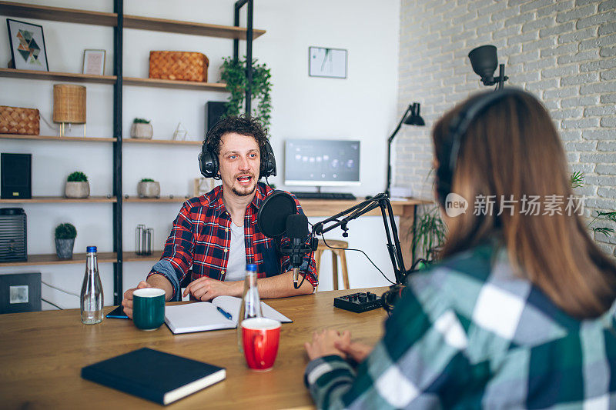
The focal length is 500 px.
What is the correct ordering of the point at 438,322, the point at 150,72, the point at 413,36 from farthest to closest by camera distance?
the point at 413,36 → the point at 150,72 → the point at 438,322

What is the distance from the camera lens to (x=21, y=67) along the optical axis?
3361 millimetres

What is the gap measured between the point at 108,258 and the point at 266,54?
2.08 m

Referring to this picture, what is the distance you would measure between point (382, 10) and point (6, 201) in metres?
3.46

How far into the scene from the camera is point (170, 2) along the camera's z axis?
384 cm

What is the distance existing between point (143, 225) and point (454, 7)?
2.99 metres

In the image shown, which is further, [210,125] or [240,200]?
[210,125]

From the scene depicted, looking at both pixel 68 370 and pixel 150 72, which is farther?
pixel 150 72

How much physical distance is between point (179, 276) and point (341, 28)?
3.23 meters

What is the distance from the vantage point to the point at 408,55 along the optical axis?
14.8 ft

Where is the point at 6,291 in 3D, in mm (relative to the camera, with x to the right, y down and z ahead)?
(-2015, 576, 3309)

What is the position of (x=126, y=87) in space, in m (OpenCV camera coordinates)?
(-1.37, -0.89, 3.75)

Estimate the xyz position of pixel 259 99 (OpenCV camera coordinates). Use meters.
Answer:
(-0.40, -0.88, 4.12)

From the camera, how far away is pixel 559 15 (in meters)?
3.01

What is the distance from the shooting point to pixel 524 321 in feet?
2.39

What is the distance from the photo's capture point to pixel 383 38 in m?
4.59

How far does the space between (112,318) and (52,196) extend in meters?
2.55

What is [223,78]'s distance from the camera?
3.69m

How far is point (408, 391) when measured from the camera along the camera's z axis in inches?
28.9

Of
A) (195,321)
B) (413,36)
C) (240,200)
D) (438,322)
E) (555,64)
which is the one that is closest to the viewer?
(438,322)

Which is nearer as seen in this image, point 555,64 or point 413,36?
point 555,64

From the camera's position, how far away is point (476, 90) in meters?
3.68

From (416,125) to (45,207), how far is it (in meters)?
2.95
